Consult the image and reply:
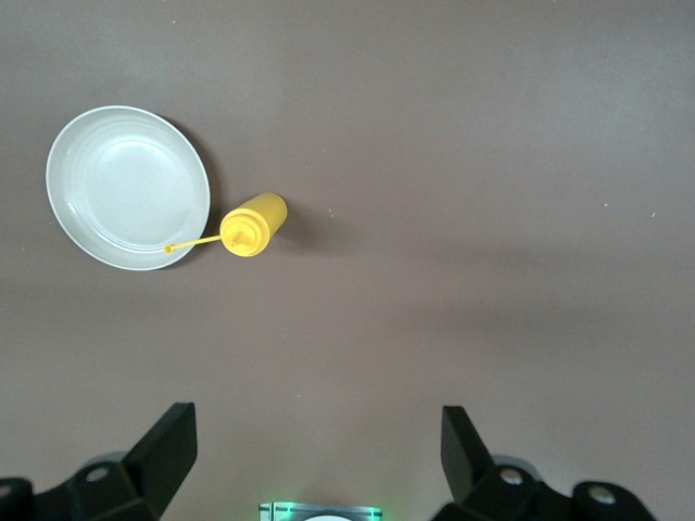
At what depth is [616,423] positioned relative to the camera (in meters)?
0.618

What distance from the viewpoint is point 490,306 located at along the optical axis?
56.9cm

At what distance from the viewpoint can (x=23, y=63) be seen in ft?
1.610

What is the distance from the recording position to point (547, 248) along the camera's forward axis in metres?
0.546

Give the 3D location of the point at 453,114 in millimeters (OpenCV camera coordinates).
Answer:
(124, -177, 502)

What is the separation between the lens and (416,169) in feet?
1.704

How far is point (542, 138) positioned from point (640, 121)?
0.118 metres

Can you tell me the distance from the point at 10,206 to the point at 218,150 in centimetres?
28.6

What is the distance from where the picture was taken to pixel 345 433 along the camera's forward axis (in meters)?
0.626

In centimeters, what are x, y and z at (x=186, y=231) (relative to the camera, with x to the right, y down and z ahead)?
(-20.8, -3.9, 53.3)

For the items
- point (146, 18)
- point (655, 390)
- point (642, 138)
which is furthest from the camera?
point (655, 390)

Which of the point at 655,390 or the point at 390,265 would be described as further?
the point at 655,390

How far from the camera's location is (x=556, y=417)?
0.616m

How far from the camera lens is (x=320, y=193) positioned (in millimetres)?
528

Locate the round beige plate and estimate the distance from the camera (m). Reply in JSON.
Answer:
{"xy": [128, 187], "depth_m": 0.524}

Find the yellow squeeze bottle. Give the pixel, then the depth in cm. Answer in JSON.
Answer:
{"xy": [251, 226], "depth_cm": 39.1}

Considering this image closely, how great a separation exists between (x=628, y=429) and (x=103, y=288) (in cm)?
78.1

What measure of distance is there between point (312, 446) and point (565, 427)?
0.379 metres
